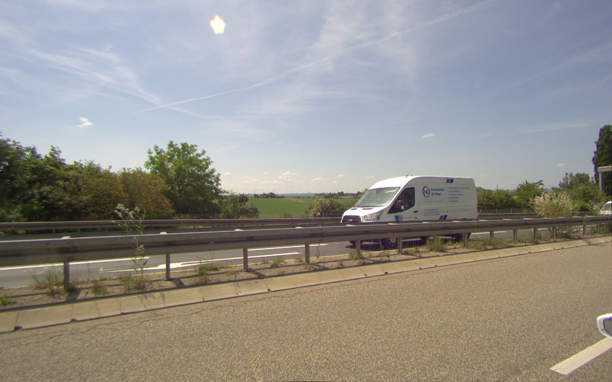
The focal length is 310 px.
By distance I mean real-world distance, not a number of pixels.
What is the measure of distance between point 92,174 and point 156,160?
46.9ft

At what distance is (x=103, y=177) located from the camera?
16.4 meters

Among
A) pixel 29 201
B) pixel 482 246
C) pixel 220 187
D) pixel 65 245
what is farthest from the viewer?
pixel 220 187

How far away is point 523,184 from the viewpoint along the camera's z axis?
47222 mm

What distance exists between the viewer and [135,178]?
17.3 meters

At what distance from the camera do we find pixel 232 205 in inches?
1399

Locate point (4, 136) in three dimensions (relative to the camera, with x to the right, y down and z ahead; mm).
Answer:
(-16449, -2962, 16991)

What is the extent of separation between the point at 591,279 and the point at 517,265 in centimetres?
124

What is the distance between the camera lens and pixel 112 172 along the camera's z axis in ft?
57.9

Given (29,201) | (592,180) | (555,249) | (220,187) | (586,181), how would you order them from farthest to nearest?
(592,180) > (586,181) > (220,187) > (29,201) > (555,249)

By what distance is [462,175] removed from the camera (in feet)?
40.4

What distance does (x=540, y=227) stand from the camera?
12.4 meters

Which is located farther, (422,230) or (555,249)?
(555,249)

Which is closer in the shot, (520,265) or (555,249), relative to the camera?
(520,265)

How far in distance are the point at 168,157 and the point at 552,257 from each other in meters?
33.0

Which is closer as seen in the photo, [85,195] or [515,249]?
[515,249]

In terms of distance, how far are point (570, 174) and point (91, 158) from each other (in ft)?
216

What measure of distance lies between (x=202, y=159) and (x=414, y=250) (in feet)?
103

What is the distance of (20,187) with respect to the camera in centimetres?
1615

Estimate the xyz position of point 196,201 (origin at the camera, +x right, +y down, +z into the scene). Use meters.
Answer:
(-11.87, 0.90, 33.38)

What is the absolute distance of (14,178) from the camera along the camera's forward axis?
17.3 m

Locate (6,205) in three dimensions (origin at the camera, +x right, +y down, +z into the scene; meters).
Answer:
(-14.20, 0.53, 14.77)

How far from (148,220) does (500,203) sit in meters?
46.7
